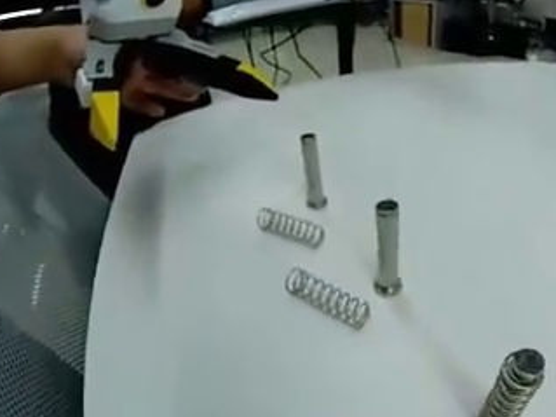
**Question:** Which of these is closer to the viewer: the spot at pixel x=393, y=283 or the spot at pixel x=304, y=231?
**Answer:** the spot at pixel x=393, y=283

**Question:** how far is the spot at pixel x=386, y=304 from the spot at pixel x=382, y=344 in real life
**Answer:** 2.8 centimeters

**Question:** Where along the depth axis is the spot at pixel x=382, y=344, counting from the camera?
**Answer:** 17.1 centimeters

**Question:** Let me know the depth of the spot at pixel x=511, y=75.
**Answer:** 59.3 centimeters

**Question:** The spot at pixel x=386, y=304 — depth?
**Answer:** 19.3 centimeters

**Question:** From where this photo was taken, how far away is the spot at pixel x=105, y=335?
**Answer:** 22.1 centimeters

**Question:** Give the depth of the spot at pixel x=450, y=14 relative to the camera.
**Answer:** 430.5 centimeters

